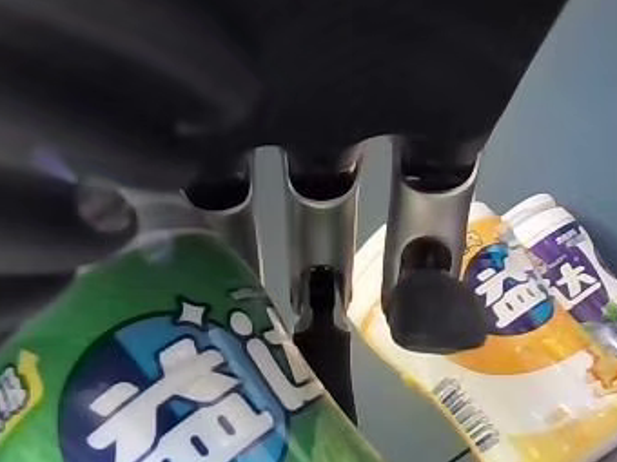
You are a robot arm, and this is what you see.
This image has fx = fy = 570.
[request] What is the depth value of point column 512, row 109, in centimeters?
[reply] 27.8 cm.
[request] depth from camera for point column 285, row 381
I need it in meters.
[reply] I'd estimate 0.082 m.
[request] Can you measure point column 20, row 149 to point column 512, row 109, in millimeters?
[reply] The distance is about 258 mm.
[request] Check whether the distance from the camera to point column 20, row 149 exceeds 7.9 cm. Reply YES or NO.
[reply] NO.
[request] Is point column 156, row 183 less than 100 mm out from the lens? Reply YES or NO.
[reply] YES.
